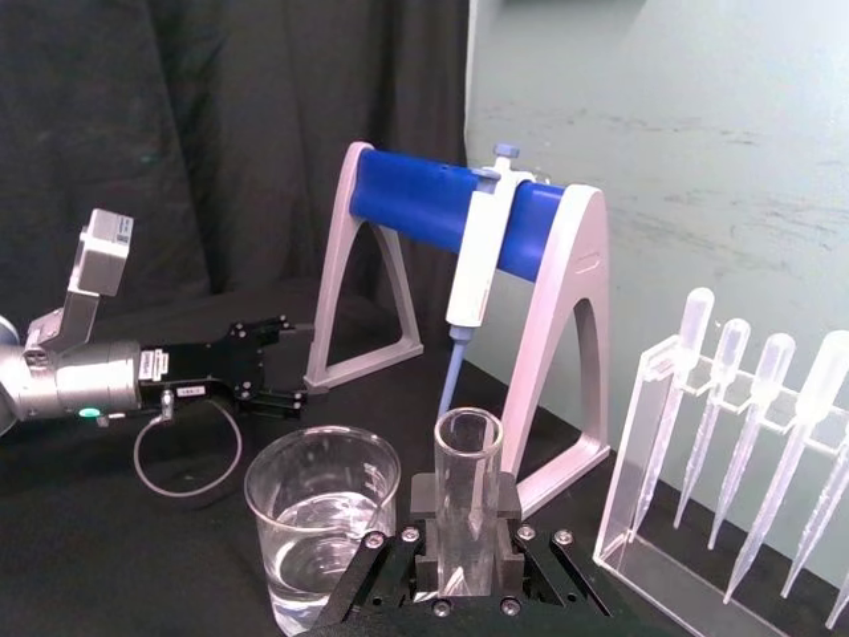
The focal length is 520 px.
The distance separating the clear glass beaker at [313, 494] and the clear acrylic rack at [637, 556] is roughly 10.0 inches.
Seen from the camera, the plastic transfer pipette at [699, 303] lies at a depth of 11.9 inches.
